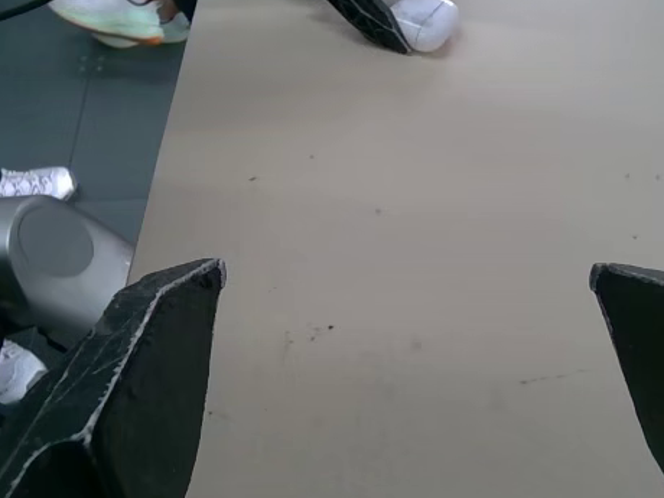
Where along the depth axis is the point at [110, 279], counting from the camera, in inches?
Somewhere near 14.3 inches.
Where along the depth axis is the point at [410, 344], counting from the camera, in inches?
Somewhere near 9.2 inches.
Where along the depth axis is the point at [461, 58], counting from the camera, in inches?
Somewhere near 13.8 inches.
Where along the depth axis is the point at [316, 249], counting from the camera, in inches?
Somewhere near 10.3 inches.
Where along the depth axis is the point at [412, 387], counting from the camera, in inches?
Somewhere near 8.8 inches.
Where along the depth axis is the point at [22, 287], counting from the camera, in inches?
Somewhere near 13.0 inches.
